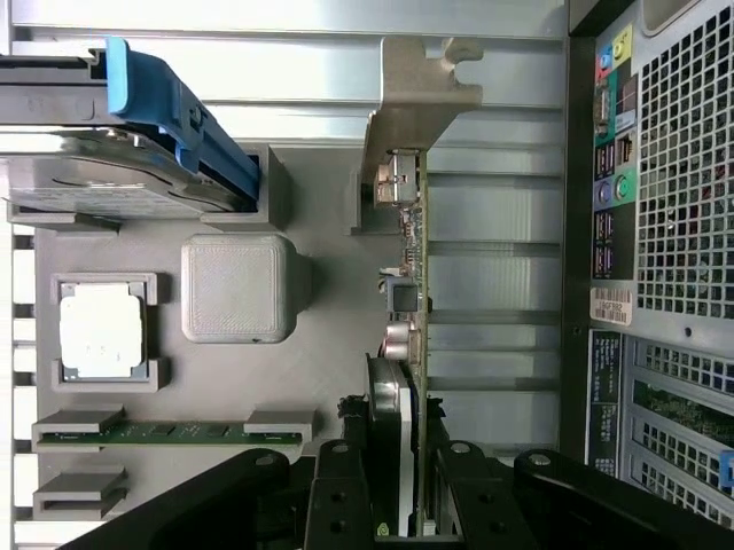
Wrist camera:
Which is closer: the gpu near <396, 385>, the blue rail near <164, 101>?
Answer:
Closer: the blue rail
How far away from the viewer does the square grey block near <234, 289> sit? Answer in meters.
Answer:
Close to 0.116 meters.
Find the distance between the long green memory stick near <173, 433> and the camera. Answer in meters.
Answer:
That's 0.238 meters.
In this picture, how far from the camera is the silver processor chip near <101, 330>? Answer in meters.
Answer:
That's 0.238 meters.
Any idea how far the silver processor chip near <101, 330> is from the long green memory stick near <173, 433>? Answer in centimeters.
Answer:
Around 6.7 centimeters, point to point.
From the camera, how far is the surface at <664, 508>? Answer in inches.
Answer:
Estimated at 3.3 inches.
